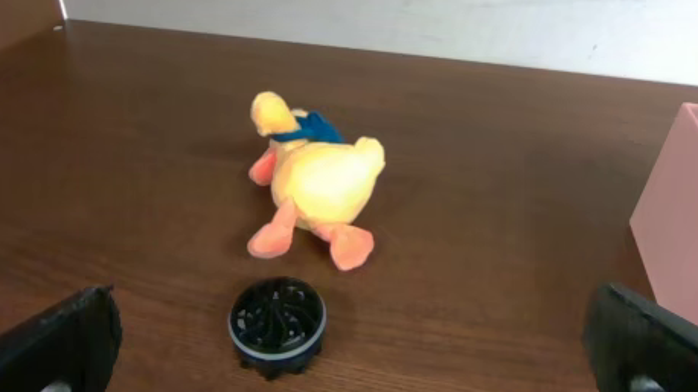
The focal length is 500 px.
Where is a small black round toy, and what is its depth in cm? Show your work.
Position in the image: (278, 318)
Endpoints: (277, 278), (277, 375)
Apparent size = 375 - 278 = 97 px
True size ≈ 5.0 cm
Distance from the camera = focal length × true size / apparent size = 500 × 5.0 / 97 = 25.8 cm
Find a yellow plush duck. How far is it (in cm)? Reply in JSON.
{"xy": [317, 171], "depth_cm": 32.3}
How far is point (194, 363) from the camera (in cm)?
26.5
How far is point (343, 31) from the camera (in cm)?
62.1
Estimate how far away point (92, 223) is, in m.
0.352
